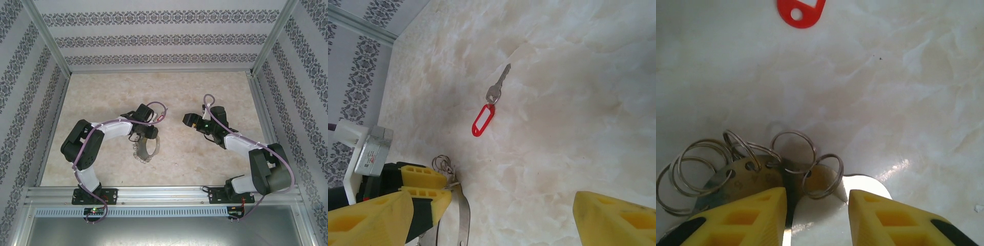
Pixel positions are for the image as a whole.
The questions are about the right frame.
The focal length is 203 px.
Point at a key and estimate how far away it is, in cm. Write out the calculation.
Pixel: (802, 12)
Edges: (780, 14), (821, 14)
Apparent size = 821 - 780 = 41 px
Physical size ≈ 2.0 cm
Depth = focal length × physical size / apparent size = 203 × 2.0 / 41 = 9.9 cm
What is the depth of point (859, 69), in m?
0.107
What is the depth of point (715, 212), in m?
0.068
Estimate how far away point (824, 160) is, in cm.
10.6
